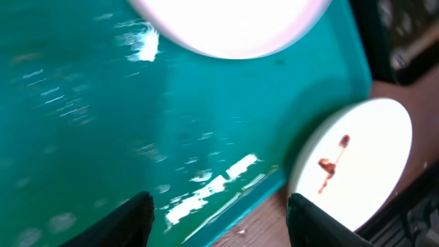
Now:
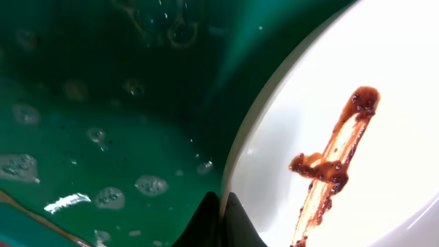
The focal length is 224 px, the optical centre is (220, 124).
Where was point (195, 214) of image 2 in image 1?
on the gripper
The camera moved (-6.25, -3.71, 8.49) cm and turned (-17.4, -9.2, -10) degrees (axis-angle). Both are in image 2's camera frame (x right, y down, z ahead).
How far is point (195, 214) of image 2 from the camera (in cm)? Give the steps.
Match in image 1: it moves with the camera, so can't triangulate
Depth: about 7.3 cm
